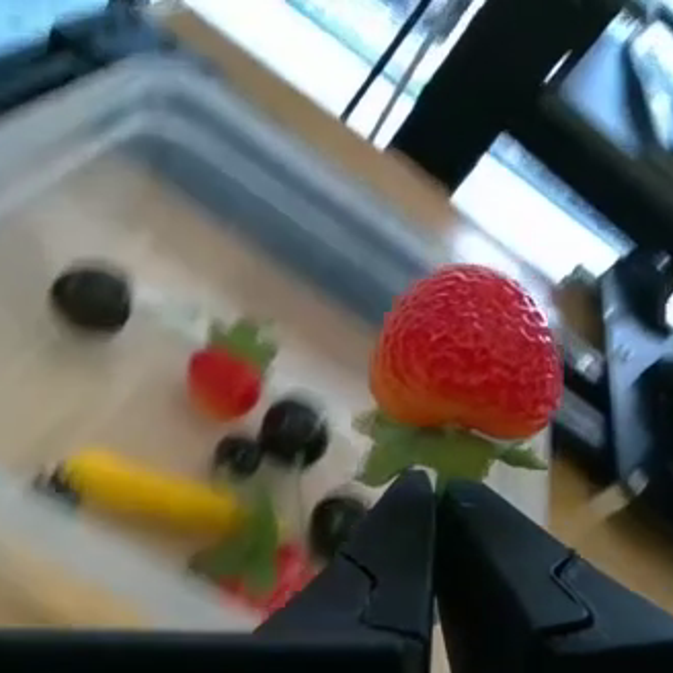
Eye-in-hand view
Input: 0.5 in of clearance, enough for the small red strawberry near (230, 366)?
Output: no
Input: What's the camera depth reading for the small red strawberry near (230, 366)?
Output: about 9.0 in
